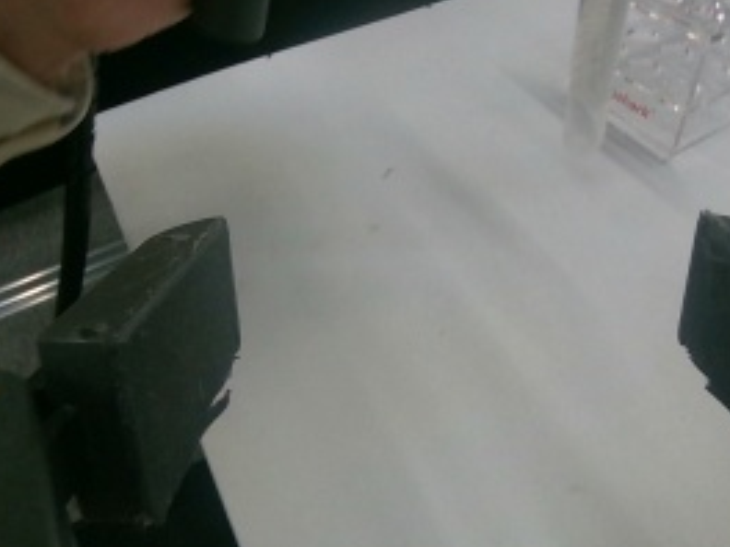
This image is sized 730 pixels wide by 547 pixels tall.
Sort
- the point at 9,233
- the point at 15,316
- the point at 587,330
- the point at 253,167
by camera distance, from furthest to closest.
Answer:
the point at 9,233, the point at 15,316, the point at 253,167, the point at 587,330

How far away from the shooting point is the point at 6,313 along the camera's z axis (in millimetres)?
1191

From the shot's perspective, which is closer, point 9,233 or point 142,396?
point 142,396

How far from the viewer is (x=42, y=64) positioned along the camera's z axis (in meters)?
0.21

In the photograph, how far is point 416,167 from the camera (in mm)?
317

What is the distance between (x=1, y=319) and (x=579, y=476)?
1232mm

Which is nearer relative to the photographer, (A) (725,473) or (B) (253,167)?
(A) (725,473)

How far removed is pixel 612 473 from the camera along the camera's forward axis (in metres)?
0.20

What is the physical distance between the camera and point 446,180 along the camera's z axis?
1.007ft

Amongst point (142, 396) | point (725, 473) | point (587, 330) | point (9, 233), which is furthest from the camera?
point (9, 233)

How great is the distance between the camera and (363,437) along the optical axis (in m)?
0.22

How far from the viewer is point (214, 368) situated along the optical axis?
92 mm

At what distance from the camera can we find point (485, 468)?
0.689 ft

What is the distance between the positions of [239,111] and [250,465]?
22.3 centimetres

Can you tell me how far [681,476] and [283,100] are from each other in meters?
0.29

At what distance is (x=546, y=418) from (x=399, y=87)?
229mm

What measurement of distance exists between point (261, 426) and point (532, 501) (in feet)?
0.33

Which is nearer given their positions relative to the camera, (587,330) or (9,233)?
(587,330)

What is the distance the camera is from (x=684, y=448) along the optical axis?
0.668ft

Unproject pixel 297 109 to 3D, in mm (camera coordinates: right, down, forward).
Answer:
(-40, -99, 363)

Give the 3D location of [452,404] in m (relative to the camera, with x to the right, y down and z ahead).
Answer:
(0.034, 0.050, 0.227)

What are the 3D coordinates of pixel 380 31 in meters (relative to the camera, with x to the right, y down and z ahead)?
(0.011, -0.168, 0.413)

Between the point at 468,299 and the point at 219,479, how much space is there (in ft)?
0.39
